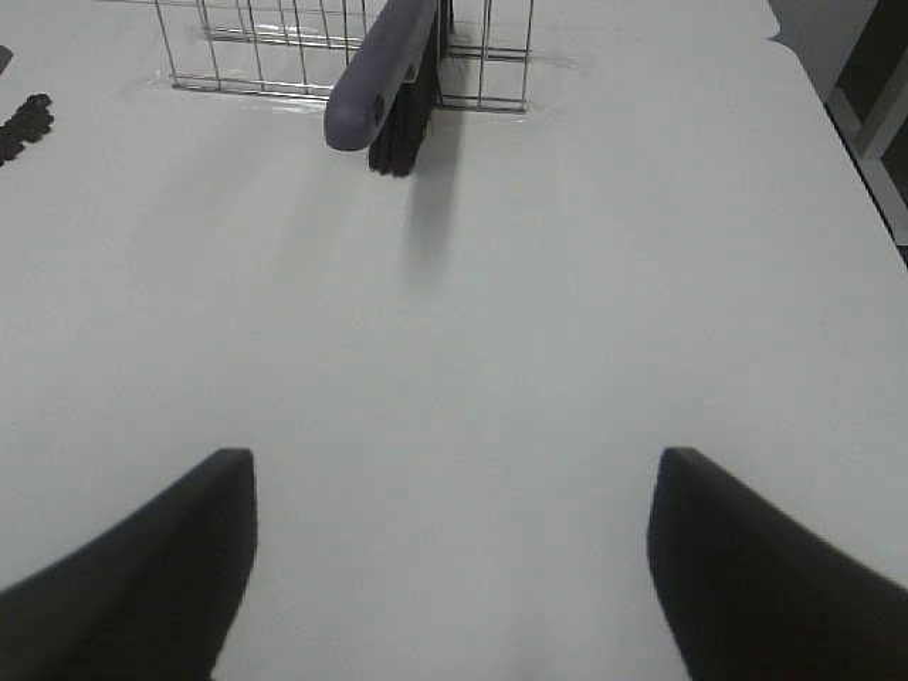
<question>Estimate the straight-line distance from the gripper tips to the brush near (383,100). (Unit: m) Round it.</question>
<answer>About 0.31 m</answer>
